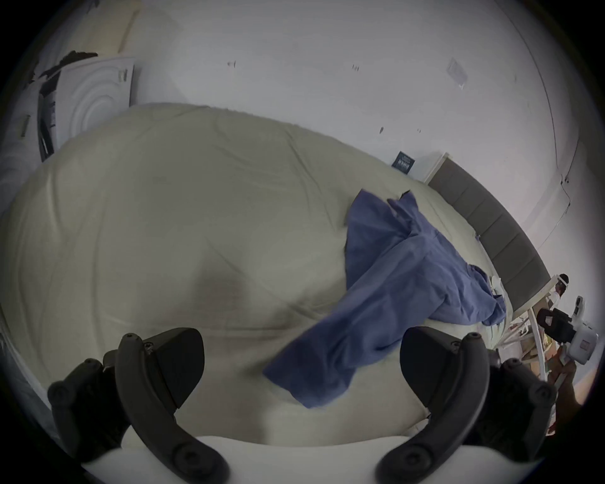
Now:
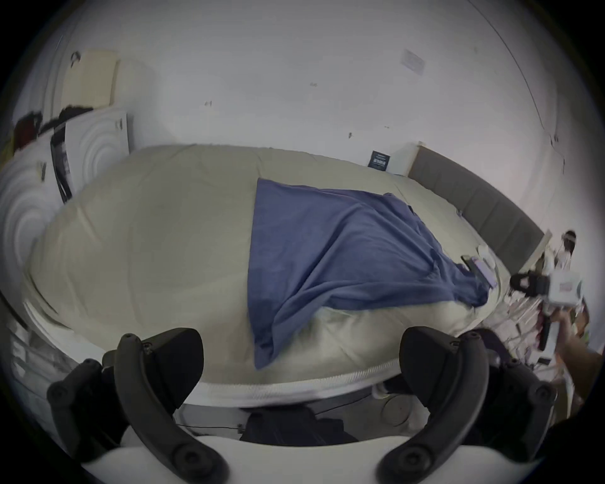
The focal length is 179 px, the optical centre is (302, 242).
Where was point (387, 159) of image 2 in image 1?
[411, 163]
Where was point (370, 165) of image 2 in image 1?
[393, 166]
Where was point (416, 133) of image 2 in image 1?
[444, 144]
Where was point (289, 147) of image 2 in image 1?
[314, 129]
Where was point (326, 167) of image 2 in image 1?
[361, 161]
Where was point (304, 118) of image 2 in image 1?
[337, 101]
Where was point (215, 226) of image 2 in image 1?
[248, 229]
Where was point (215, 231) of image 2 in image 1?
[250, 240]
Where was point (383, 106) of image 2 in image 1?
[420, 108]
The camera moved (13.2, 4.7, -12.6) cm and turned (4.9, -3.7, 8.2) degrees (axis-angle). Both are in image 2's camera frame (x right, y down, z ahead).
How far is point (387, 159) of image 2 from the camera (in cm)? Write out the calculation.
Match in image 1: (411, 163)
Lens distortion: too large to triangulate
Depth ~ 125.8 cm
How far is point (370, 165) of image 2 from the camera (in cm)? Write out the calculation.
Match in image 1: (393, 166)
Lens distortion: too large to triangulate
Depth ~ 128.0 cm
